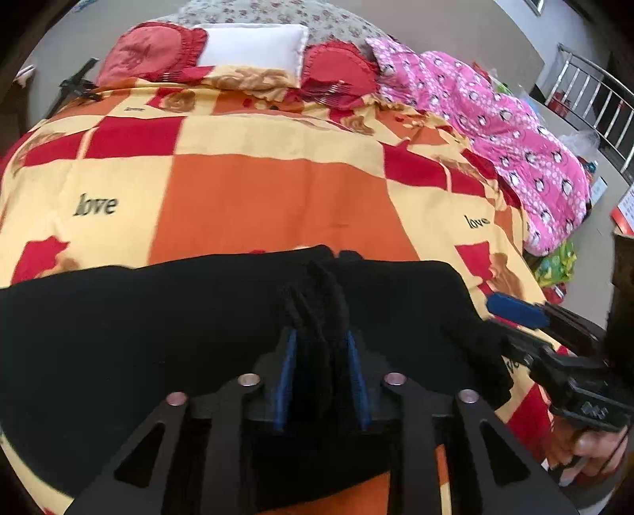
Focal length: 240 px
<question>From where the camera stands, is pixel (239,82) or pixel (330,57) closer?</question>
<answer>pixel (239,82)</answer>
<question>What's the z-distance of pixel (300,70) from the camera?</question>
<answer>53.7 cm</answer>
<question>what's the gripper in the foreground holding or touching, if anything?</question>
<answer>It seems to be pinching a fold of the black cloth.</answer>
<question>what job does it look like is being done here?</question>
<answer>It looks like a black garment is being spread out or folded.</answer>
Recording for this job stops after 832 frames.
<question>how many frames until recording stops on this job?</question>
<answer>832 frames</answer>
<question>Depth reading at the pink quilt at (495,119)?</question>
<answer>61.4 cm</answer>
<question>how far away is pixel (279,60) from the camera in this shot</question>
<answer>51.4 cm</answer>
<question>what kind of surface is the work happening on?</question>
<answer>a bed with a patterned cover</answer>
